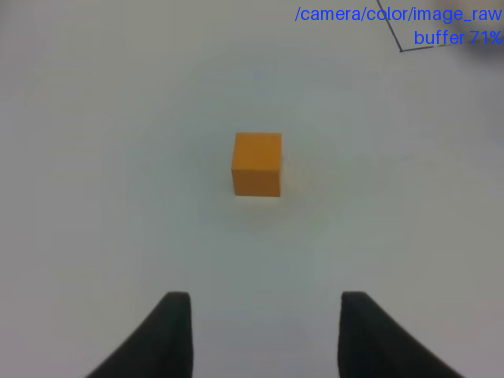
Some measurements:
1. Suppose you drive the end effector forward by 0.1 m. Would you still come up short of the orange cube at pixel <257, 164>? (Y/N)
Y.
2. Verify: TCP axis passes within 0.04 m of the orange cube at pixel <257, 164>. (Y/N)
N.
